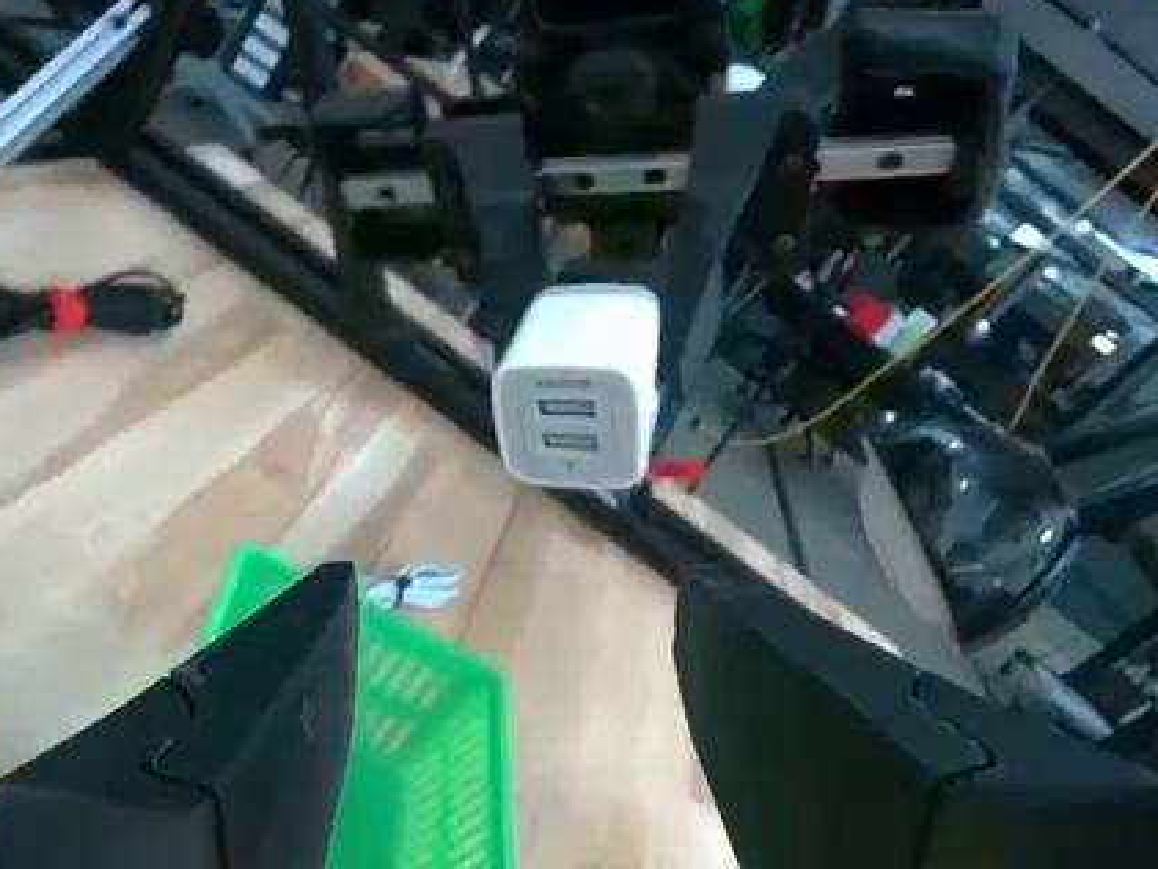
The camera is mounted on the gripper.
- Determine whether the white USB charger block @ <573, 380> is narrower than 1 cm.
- nope
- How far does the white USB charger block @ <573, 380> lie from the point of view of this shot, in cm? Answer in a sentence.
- In this image, the depth of the white USB charger block @ <573, 380> is roughly 17.8 cm.
